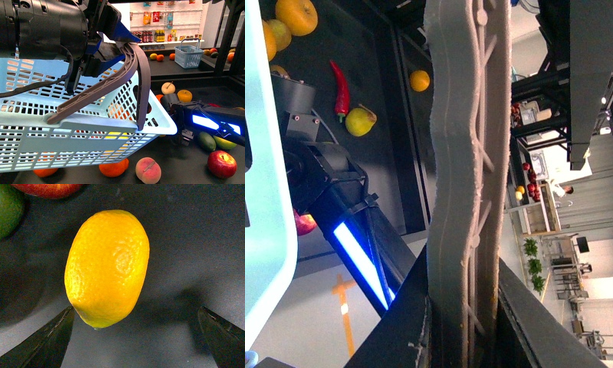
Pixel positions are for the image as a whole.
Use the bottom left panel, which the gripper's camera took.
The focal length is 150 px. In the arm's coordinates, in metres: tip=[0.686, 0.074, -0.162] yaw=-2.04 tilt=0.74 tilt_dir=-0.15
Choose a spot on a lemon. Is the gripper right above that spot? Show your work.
Lemon: pixel (107, 266)
Where the gripper would land: (134, 312)
Offset right in the image ≈ -0.010 m
Offset up in the image ≈ 0.025 m
Image right, in the arm's axes = (cos(yaw), sin(yaw)) = (cos(-2.04), sin(-2.04)) = (-0.452, -0.892)
Image up, in the arm's axes = (-sin(yaw), cos(yaw)) = (0.892, -0.452)
Move = offset right * image right + offset up * image up = -0.010 * (-0.452, -0.892) + 0.025 * (0.892, -0.452) = (0.027, -0.002) m
Target = tip + move = (0.686, 0.074) + (0.027, -0.002) = (0.713, 0.072) m
Distance to move = sqrt(0.027^2 + (-0.002)^2) = 0.027 m
Lined up (within 0.02 m)? 0.027 >= 0.02, so no
